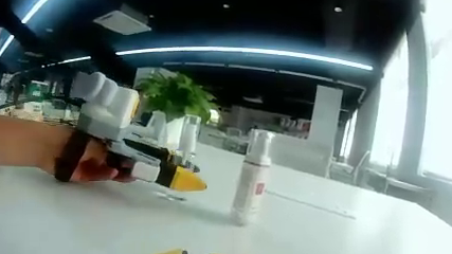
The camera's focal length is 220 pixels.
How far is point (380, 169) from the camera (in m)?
2.154
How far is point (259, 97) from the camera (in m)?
5.164
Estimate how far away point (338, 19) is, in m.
2.249
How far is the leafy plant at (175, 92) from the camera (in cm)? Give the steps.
Actual span ≈ 19.8 cm
Endpoints: (174, 119), (177, 73)
Apparent span = √((177 − 174)² + (119 − 73)²) = 46 px
Distance = focal length × actual span ÷ apparent span = 220 × 19.8 ÷ 46 = 94.7 cm
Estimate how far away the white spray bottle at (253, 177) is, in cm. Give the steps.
Actual span ≈ 3.6 cm
Endpoints: (239, 174), (267, 181)
Apparent span = √((267 − 239)² + (181 − 174)²) = 29 px
Distance = focal length × actual span ÷ apparent span = 220 × 3.6 ÷ 29 = 27.3 cm
